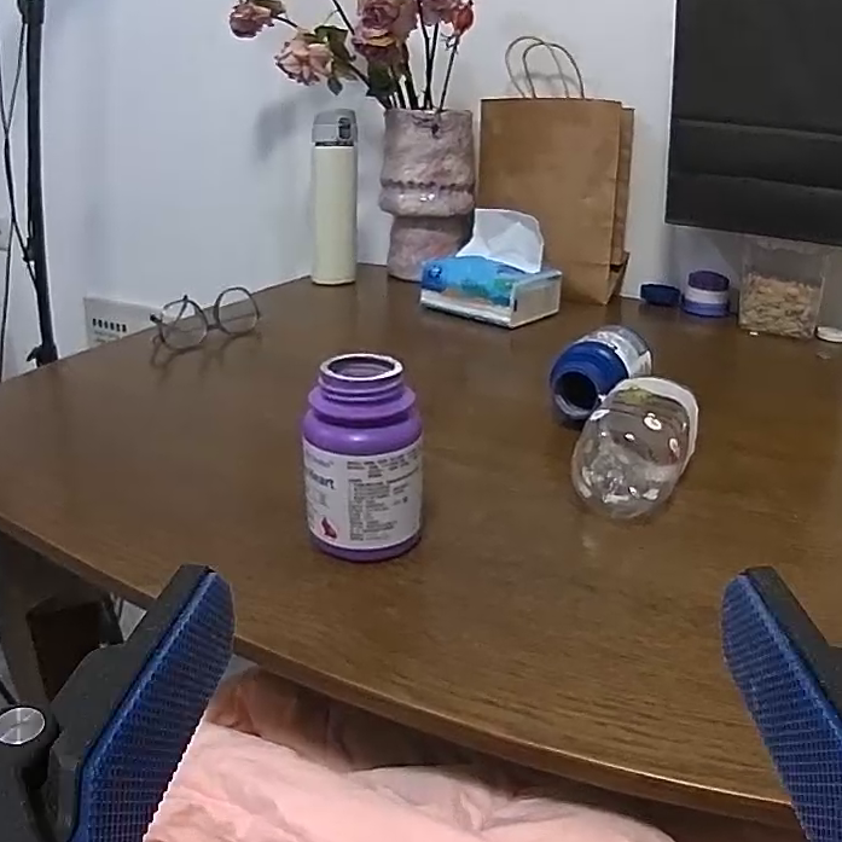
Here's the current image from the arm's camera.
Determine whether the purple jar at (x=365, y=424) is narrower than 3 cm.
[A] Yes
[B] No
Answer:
B
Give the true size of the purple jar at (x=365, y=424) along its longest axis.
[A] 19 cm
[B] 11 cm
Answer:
B
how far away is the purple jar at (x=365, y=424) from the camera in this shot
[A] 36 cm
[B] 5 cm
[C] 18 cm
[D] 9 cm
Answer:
A
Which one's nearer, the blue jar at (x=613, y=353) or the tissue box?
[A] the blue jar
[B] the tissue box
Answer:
A
